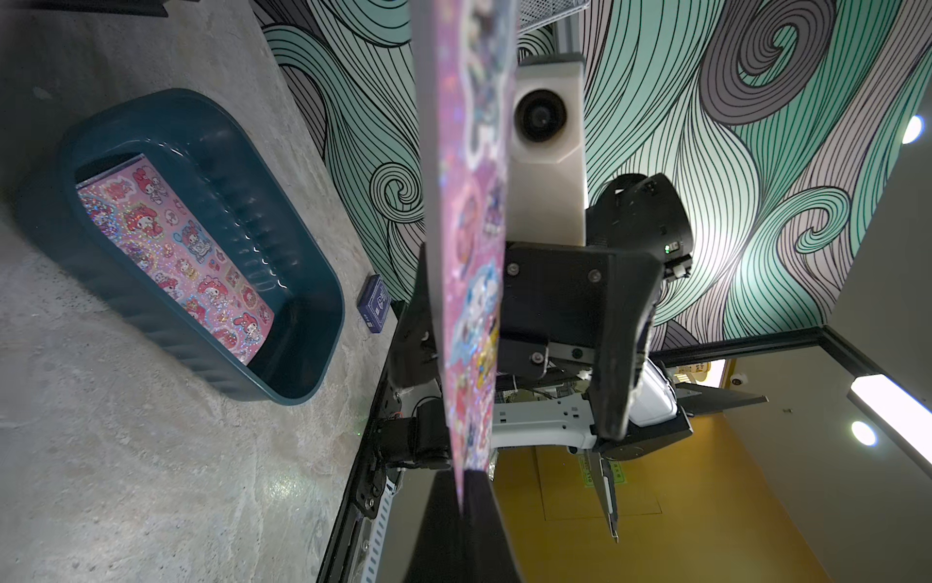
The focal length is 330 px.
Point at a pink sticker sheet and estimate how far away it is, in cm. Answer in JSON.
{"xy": [137, 211], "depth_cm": 24.7}
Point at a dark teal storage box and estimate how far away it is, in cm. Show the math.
Position in the image: (173, 126)
Edges: (137, 327), (267, 168)
Size in the image = sqrt((267 - 137)**2 + (327 - 168)**2) = 205 px
True size ~ 16.4 cm
Distance = focal length * true size / size in the image = 330 * 16.4 / 205 = 26.4 cm
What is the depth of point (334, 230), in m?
0.533
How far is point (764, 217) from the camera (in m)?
0.621
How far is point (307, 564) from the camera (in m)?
0.361
